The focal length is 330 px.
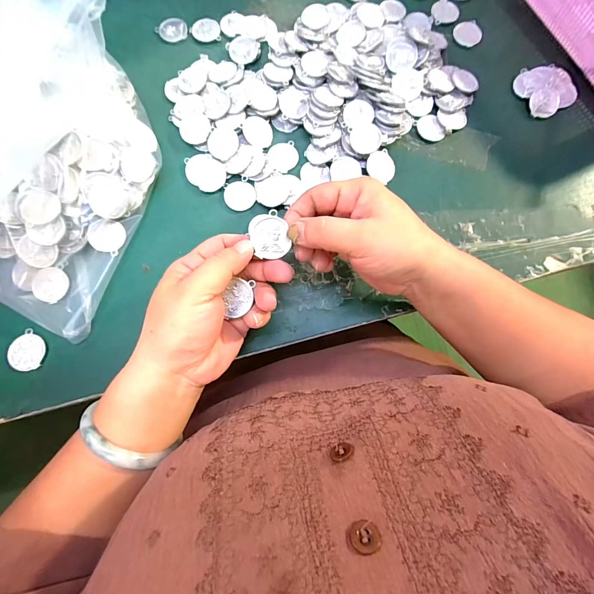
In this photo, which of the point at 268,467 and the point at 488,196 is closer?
the point at 268,467

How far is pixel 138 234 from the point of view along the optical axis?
0.975 feet

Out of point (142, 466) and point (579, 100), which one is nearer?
point (142, 466)

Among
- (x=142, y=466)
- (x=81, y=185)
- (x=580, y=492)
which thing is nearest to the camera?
(x=580, y=492)

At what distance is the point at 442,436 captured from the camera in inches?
6.81

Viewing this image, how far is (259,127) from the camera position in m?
0.318

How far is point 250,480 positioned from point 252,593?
0.044 metres

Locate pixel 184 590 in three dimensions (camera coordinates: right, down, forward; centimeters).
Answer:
(-4.6, 11.9, 13.4)

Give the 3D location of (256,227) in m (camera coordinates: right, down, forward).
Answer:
(-0.029, -0.049, 0.230)

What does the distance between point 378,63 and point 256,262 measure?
0.820 ft

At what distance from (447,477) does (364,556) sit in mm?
53

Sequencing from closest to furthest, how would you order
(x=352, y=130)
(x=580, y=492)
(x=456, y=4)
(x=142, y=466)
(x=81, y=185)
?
(x=580, y=492)
(x=142, y=466)
(x=81, y=185)
(x=352, y=130)
(x=456, y=4)

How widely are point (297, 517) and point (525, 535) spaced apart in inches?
3.77

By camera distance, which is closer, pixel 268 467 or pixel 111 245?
pixel 268 467

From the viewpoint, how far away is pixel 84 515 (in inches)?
8.02

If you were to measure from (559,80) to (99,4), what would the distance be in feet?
1.365

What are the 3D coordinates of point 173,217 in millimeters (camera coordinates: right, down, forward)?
(-115, -74, 305)

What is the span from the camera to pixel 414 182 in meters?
0.316

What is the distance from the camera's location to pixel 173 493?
168mm

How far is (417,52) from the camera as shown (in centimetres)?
32.2

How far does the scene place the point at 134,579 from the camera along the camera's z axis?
14.1 cm

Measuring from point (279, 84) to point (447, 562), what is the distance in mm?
380

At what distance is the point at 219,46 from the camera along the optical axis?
0.342 metres
